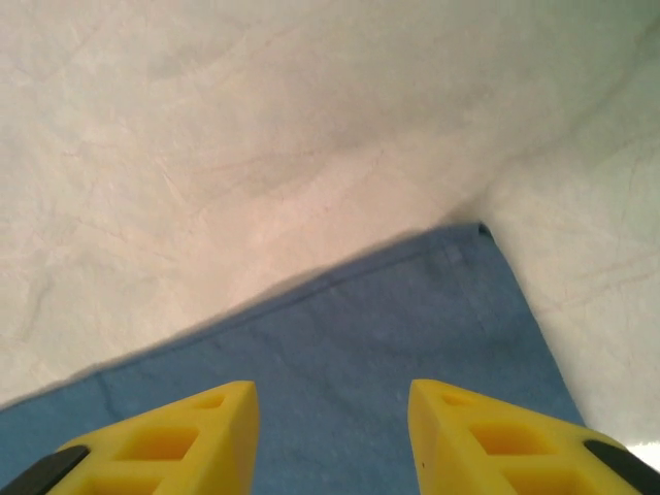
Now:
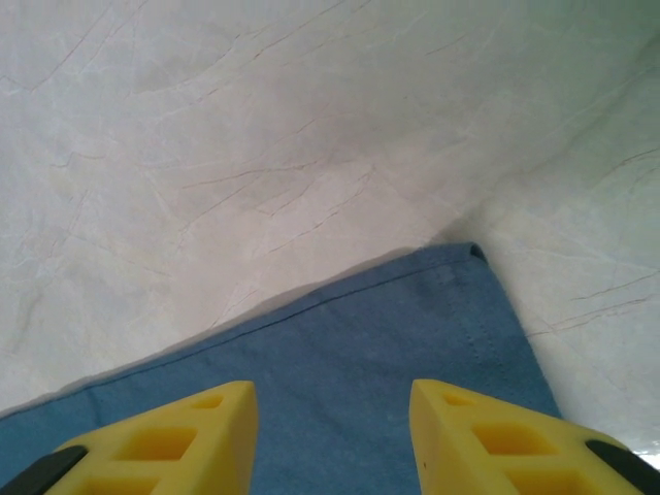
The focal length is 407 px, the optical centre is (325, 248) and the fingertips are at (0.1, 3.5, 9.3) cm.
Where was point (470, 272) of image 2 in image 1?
[478, 251]
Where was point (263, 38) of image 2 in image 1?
[273, 27]
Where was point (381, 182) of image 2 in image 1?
[389, 166]
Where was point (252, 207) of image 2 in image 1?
[262, 193]
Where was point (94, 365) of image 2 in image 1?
[104, 351]
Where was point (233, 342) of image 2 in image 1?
[244, 326]
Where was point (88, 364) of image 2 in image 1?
[98, 350]
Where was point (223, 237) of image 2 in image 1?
[233, 222]
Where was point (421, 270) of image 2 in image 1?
[429, 251]
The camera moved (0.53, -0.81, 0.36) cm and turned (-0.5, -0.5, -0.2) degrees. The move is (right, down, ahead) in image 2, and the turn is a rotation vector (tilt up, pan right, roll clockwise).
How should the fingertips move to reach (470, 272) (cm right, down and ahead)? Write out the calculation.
Same point in image 1: (478, 251)
Lens distortion: small
Corrected for the turn = (478, 251) rotated by (0.5, 0.5, 0.2) degrees = (482, 248)
Parallax in y = 248 - 272 = -24 px
Pixels from centre = 248 - 248 = 0 px
Depth = (focal length * move down - pixels from centre * move ahead) / parallax = (407 * (-0.81) - 0 * 0.36) / (-24) = (-329.67 - 0) / (-24) = -329.67 / (-24) = 13.7 cm
Right of the camera = (x - centre x) * depth / focal length = (470 - 325) * 13.7 / 407 = 4.9 cm
Down from the camera = (y - centre y) * depth / focal length = (272 - 248) * 13.7 / 407 = 0.8 cm
Offset = (right, down, depth) - fingertips = (4.9, 0.8, 13.7) - (0.1, 3.5, 9.3) = (4.8, -2.7, 4.4) cm
Between the fingers? no
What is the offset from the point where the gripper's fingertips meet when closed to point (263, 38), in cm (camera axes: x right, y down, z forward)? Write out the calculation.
Same point in image 1: (273, 27)
Lens distortion: small
Corrected for the turn = (273, 27) rotated by (0.5, 0.5, 0.2) degrees = (277, 22)
Parallax in y = 22 - 38 = -16 px
Pixels from centre = 22 - 248 = -226 px
Depth = (focal length * move down - pixels from centre * move ahead) / parallax = (407 * (-0.81) - (-226) * 0.36) / (-16) = (-329.67 - (-81.36)) / (-16) = -248.31 / (-16) = 15.5 cm
Right of the camera = (x - centre x) * depth / focal length = (263 - 325) * 15.5 / 407 = -2.4 cm
Down from the camera = (y - centre y) * depth / focal length = (38 - 248) * 15.5 / 407 = -8.0 cm
Offset = (right, down, depth) - fingertips = (-2.4, -8.0, 15.5) - (0.1, 3.5, 9.3) = (-2.5, -11.5, 6.2) cm
Between the fingers? no
